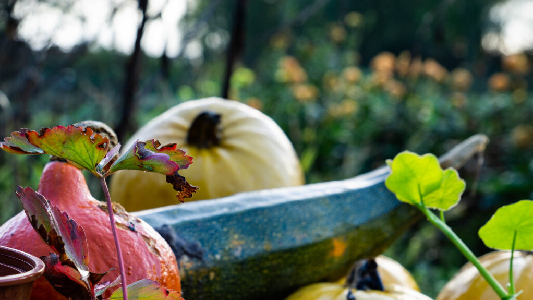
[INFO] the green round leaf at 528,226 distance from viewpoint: 50.9 cm
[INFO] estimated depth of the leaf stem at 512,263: 53.4 cm
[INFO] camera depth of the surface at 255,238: 67.5 cm
